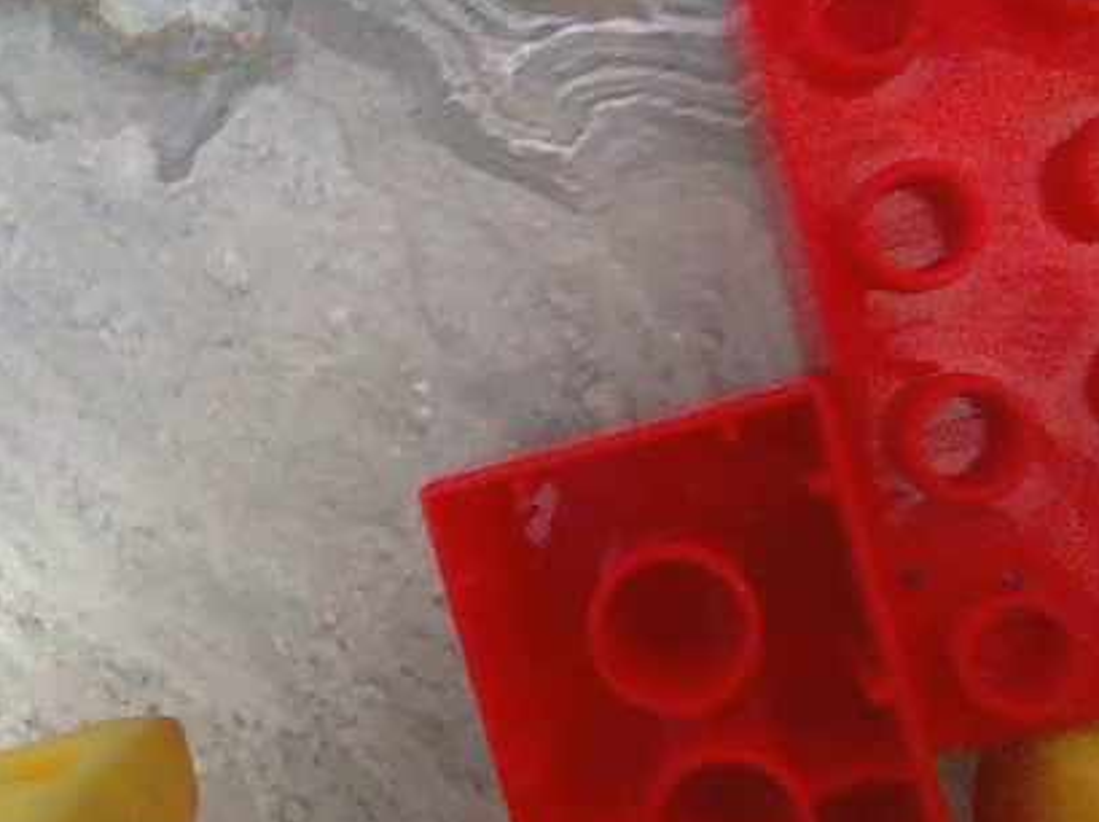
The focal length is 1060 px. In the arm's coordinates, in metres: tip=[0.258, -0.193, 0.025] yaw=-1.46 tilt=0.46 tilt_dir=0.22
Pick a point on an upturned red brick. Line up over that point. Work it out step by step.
Upturned red brick: at (726, 726)
Spot straight below the gripper: (578, 774)
Error right in the image ≈ 0.013 m
Error up in the image ≈ 0.008 m
Image right, in the arm's axes = (cos(yaw), sin(yaw)) = (cos(-1.46), sin(-1.46)) = (0.111, -0.994)
Image up, in the arm's axes = (-sin(yaw), cos(yaw)) = (0.994, 0.111)
Move = error right × image right + error up × image up = 0.013 × (0.111, -0.994) + 0.008 × (0.994, 0.111) = (0.009, -0.012) m
New position = tip + move = (0.258, -0.193) + (0.009, -0.012) = (0.267, -0.205) m
Distance to move = √(0.009² + (-0.012)²) = 0.015 m
Lined up to begin with (within 0.02 m)? 0.015 < 0.02, so yes
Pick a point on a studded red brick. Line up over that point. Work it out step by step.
Studded red brick: at (1033, 269)
Spot straight below the gripper: (578, 774)
Error right in the image ≈ 0.036 m
Error up in the image ≈ 0.042 m
Image right, in the arm's axes = (cos(yaw), sin(yaw)) = (cos(-1.46), sin(-1.46)) = (0.111, -0.994)
Image up, in the arm's axes = (-sin(yaw), cos(yaw)) = (0.994, 0.111)
Move = error right × image right + error up × image up = 0.036 × (0.111, -0.994) + 0.042 × (0.994, 0.111) = (0.046, -0.031) m
New position = tip + move = (0.258, -0.193) + (0.046, -0.031) = (0.304, -0.224) m
Distance to move = √(0.046² + (-0.031)²) = 0.055 m
Lined up to begin with (within 0.02 m)? 0.055 ≥ 0.02, so no
